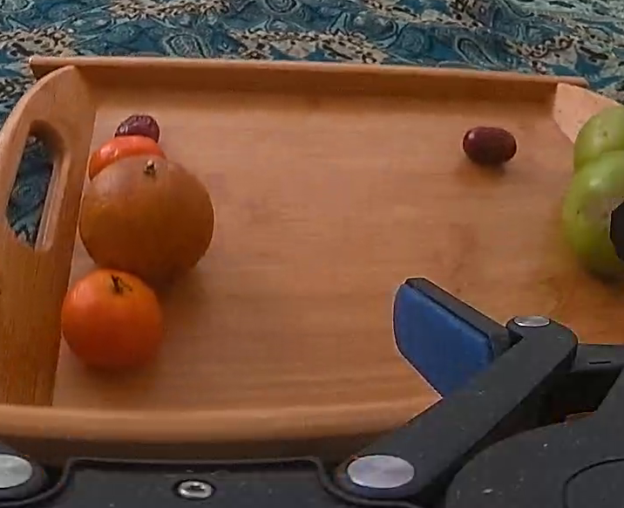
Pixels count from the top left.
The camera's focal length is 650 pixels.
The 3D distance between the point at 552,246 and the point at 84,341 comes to 22.6 centimetres.
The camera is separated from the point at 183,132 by 34.6 centimetres.
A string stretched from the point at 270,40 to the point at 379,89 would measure 11.5 centimetres.
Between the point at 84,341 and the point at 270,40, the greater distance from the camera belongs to the point at 270,40.
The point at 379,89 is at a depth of 40.4 centimetres.
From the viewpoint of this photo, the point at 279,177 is 32.6 centimetres away.
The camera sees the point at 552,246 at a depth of 31.4 centimetres.
